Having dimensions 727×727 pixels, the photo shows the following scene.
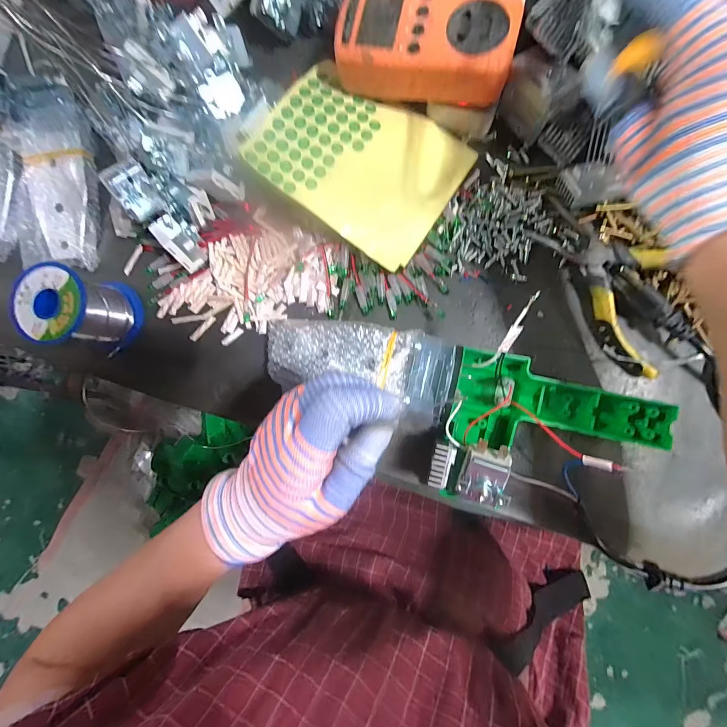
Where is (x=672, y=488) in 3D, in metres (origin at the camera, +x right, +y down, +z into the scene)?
(0.248, 0.100, 0.270)

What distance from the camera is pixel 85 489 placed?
1.201m

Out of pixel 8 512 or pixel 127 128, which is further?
pixel 8 512

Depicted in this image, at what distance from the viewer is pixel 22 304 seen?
274 mm

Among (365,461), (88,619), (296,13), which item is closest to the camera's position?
(365,461)

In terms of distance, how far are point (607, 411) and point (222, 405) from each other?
0.323m

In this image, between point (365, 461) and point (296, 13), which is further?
point (296, 13)

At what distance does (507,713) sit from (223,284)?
372 mm

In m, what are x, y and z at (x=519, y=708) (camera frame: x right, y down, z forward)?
(0.098, 0.218, 0.213)

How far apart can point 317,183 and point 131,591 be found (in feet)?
1.071

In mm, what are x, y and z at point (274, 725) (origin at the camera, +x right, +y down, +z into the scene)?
(-45, 185, 172)

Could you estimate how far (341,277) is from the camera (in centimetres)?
29.7

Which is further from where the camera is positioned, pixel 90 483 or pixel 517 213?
pixel 90 483

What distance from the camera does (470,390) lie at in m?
0.283

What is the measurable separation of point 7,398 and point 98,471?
1.378 feet

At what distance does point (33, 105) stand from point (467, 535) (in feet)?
1.941

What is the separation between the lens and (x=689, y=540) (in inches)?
10.42

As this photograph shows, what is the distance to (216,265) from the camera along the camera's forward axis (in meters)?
0.312

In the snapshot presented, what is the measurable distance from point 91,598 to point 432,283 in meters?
0.349

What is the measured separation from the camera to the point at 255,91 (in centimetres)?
28.8

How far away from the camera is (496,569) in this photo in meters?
0.330

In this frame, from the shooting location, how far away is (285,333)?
29.3cm

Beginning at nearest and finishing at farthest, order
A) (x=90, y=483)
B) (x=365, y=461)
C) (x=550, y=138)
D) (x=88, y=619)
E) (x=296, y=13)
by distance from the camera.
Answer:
(x=365, y=461) → (x=88, y=619) → (x=550, y=138) → (x=296, y=13) → (x=90, y=483)
